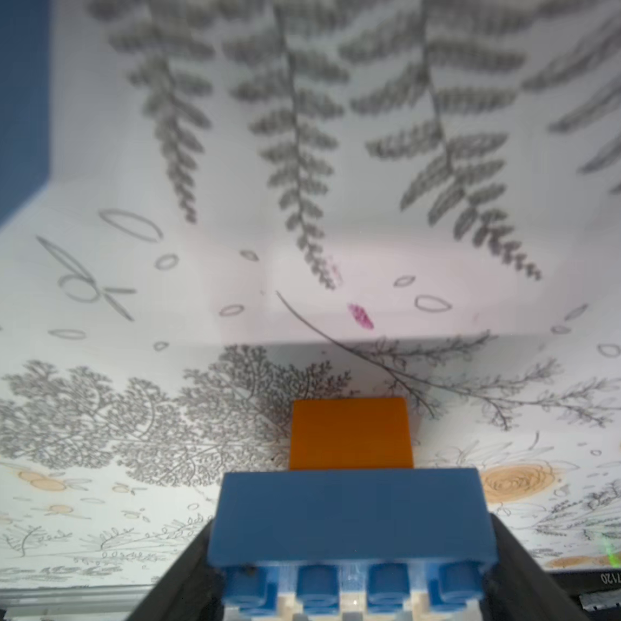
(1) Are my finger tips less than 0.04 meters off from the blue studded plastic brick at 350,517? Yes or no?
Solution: yes
